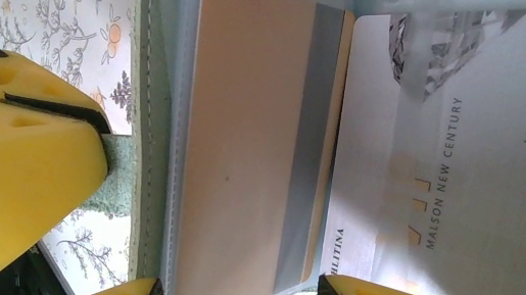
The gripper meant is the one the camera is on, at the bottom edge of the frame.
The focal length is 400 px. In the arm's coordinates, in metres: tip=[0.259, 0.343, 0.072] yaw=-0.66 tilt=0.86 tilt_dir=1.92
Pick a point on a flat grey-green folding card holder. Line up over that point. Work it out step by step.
Flat grey-green folding card holder: at (150, 102)
Spot straight below the gripper: (349, 247)
Gap right in the image ~ -0.005 m
Gap up in the image ~ 0.044 m
Image right, in the arm's axes = (cos(yaw), sin(yaw)) = (cos(-0.66), sin(-0.66)) = (0.790, -0.613)
Image up, in the arm's axes = (-sin(yaw), cos(yaw)) = (0.613, 0.790)
Move = gap right * image right + gap up * image up = -0.005 * (0.790, -0.613) + 0.044 * (0.613, 0.790) = (0.023, 0.038) m
Target = tip + move = (0.259, 0.343) + (0.023, 0.038) = (0.282, 0.381) m
Length of the move = sqrt(0.023**2 + 0.038**2) = 0.044 m
Lined up to begin with (within 0.02 m)? 0.044 >= 0.02, so no
